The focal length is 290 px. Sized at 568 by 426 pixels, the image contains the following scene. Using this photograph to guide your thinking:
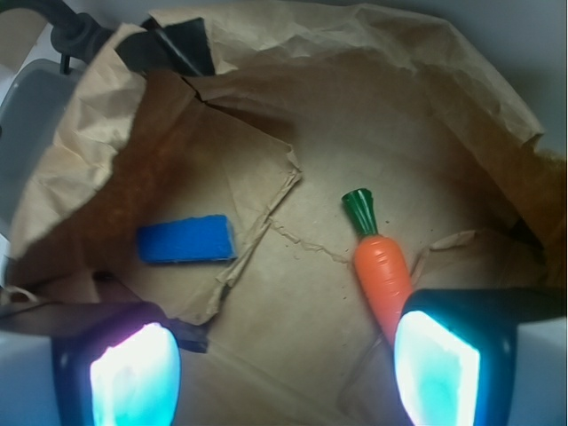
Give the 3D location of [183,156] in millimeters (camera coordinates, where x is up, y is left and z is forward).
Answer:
(47, 67, 224)

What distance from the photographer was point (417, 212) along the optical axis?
7.55 inches

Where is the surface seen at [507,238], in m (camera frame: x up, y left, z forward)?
(-0.013, -0.150, 0.174)

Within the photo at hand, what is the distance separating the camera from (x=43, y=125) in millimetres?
279

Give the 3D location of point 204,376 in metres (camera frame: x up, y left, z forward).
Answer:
(-0.112, 0.046, 0.200)

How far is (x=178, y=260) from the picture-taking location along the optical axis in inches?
7.64

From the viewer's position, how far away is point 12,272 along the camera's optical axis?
0.361 ft

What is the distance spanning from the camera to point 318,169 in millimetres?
208

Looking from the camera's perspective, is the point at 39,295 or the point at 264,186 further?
the point at 264,186

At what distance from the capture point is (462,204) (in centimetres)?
18.6

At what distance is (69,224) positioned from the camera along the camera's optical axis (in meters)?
0.124

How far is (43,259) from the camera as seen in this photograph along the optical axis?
12.2 cm

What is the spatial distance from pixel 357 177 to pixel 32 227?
0.597 ft

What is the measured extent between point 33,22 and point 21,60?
0.045 meters

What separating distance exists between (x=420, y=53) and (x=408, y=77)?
0.017 meters

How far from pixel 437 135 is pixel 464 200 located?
4.6 cm

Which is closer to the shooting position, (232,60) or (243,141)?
(232,60)

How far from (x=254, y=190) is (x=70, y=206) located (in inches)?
4.71

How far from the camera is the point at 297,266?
20.1cm

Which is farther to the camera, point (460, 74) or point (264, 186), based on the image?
point (264, 186)

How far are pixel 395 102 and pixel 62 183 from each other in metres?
0.179
